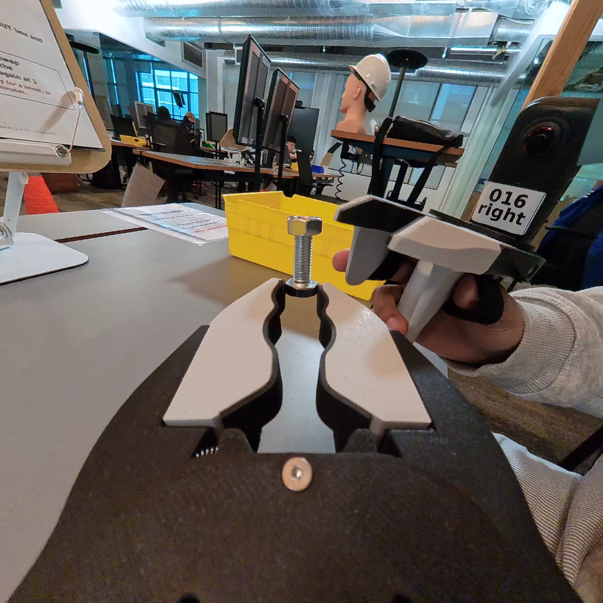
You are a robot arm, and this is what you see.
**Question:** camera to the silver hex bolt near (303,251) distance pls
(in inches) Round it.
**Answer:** About 5 inches

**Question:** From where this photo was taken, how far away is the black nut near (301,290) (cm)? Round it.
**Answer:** About 13 centimeters

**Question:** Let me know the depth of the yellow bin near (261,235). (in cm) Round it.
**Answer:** About 42 centimeters

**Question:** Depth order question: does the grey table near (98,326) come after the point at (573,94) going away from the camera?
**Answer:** No

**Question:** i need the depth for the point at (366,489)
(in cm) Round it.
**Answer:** About 5 centimeters

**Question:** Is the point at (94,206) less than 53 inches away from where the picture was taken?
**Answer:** No

